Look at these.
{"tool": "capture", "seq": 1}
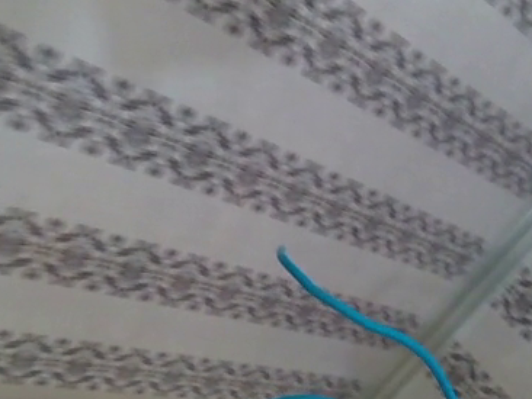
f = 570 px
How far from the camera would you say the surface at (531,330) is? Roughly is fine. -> Roughly 28in from the viewpoint.
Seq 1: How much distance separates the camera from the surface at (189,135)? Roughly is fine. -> Roughly 19in.
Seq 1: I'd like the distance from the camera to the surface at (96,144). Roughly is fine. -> Maybe 18in.
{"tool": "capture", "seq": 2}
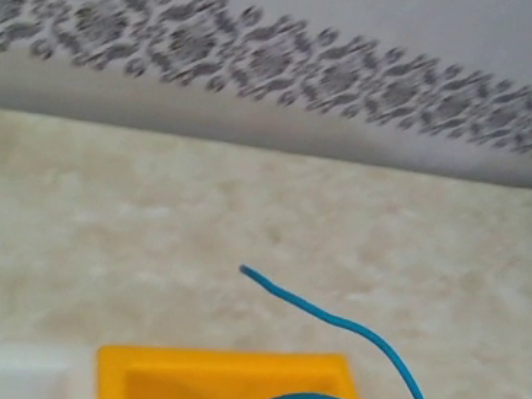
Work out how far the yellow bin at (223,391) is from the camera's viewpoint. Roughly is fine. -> I'd estimate 10in.
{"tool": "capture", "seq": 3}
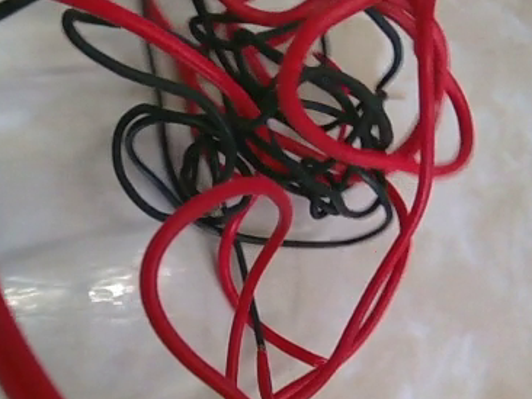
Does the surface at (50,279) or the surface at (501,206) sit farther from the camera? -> The surface at (501,206) is the farther one.
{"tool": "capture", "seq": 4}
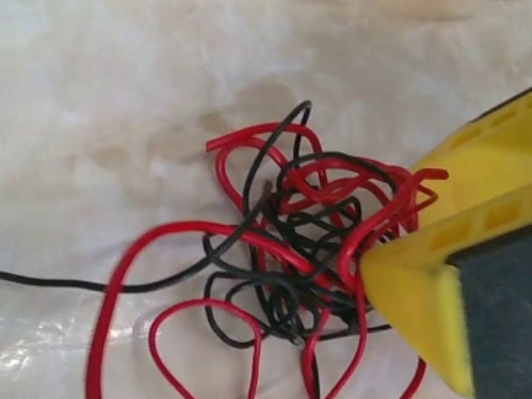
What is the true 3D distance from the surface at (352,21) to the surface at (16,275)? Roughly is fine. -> Close to 6in.
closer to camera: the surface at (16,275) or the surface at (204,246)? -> The surface at (16,275), I think.
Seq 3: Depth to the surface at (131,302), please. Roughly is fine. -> The depth is 5in.
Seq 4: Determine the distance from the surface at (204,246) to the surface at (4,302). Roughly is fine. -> Roughly 2in in a straight line.
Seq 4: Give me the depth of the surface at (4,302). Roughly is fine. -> Depth: 5in.
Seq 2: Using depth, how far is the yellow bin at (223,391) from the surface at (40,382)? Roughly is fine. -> That's roughly 3in.
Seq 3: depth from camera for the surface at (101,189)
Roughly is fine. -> Somewhere near 5in.
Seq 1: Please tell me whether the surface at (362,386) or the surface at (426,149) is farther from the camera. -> It's the surface at (362,386).
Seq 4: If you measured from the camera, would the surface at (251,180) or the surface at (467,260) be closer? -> The surface at (467,260) is nearer.
